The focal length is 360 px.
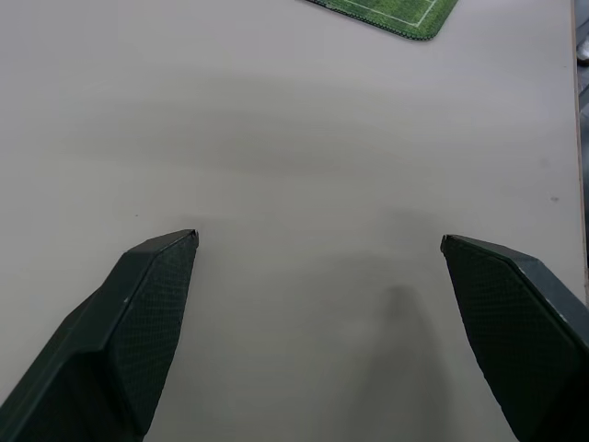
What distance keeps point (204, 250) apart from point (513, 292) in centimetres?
7.6

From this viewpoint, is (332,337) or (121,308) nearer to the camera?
(121,308)

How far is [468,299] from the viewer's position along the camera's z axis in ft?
0.28

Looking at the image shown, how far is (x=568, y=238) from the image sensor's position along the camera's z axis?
0.394ft

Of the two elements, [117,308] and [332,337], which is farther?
[332,337]

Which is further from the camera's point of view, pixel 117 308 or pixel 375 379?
pixel 375 379

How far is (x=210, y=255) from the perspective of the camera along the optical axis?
0.337 ft

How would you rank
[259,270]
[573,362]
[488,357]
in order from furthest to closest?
[259,270], [488,357], [573,362]

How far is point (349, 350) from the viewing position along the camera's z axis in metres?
0.09

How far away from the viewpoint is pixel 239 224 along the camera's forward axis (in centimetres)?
11.0

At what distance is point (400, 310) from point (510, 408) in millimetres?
36

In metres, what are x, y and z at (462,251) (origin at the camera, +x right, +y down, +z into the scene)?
(0.042, 0.007, 0.089)

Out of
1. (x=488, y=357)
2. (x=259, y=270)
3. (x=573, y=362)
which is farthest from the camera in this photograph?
(x=259, y=270)

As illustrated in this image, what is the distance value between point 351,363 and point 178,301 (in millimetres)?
46

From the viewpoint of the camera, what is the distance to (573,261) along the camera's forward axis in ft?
0.38

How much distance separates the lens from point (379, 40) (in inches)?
6.53

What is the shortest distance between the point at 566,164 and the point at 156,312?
156 millimetres

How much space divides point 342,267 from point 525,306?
0.162 feet

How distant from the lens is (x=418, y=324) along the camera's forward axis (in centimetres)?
9.9

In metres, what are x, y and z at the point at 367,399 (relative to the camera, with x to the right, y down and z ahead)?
(0.018, 0.043, 0.088)

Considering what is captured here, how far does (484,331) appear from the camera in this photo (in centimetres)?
7.7

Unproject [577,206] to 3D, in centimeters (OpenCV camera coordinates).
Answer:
(10.2, -0.6, 12.9)
